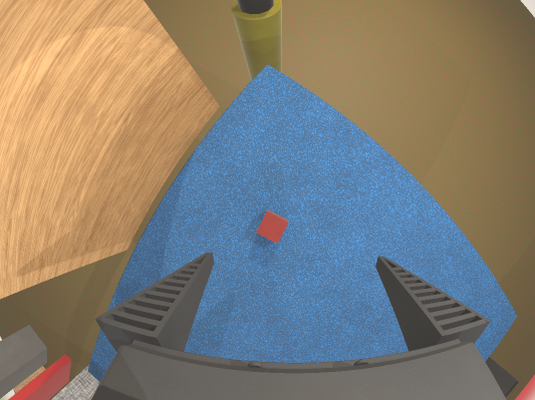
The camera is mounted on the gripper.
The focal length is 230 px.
On which side, left or right, of the fingers is the block?

Left.

Operator check: the spot at (321, 344) left or right of TCP?

Right.

Distance from the jaw tips to the block along the approach axis?

0.15 m.

fingertips to the spot at (267, 162), forward component along the tool axis only?

0.20 m.

What's the approach-axis offset to the spot at (321, 344) from the fingertips?

0.12 m.

Work out where to send the fingers, relative to themselves, to reach the spot at (325, 181).

0.05 m right, 0.00 m up, 0.20 m forward.

